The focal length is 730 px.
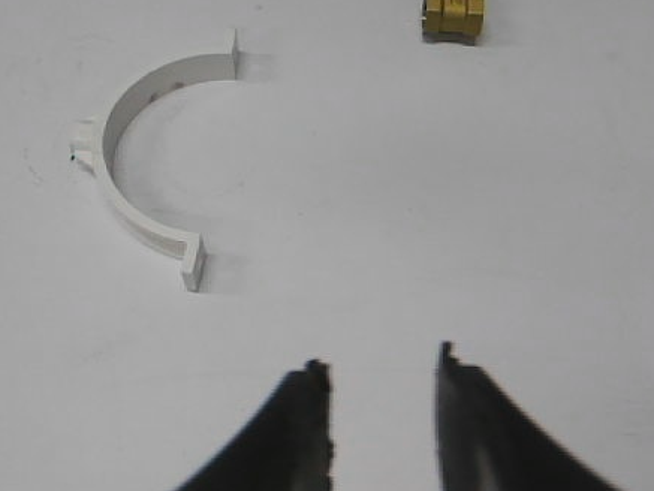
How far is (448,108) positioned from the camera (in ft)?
1.366

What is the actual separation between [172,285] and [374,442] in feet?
0.404

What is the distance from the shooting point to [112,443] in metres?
0.326

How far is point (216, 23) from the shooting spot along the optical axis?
44.3cm

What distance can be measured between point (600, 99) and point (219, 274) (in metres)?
0.242

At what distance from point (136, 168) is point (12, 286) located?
8.4 cm

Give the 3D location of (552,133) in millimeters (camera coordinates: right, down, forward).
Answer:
(128, -63, 409)

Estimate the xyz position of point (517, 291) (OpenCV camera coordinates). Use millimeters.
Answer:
(95, 23, 362)

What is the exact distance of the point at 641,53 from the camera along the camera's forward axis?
17.27 inches

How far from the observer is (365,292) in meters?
0.361

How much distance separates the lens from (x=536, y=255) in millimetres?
372

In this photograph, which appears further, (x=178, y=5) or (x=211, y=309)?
(x=178, y=5)

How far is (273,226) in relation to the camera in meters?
0.378

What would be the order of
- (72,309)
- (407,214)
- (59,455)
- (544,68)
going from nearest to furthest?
1. (59,455)
2. (72,309)
3. (407,214)
4. (544,68)

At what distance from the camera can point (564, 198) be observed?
0.388 m

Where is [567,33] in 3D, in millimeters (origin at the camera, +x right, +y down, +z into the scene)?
(148, -130, 445)

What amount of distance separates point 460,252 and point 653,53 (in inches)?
7.50

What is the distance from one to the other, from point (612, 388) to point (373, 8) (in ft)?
0.865

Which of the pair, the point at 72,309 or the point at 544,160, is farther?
the point at 544,160

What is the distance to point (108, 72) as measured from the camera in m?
0.423

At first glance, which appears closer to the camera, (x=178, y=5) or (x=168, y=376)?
(x=168, y=376)

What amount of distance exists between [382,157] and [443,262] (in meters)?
0.070

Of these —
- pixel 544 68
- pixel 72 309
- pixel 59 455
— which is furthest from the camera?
pixel 544 68
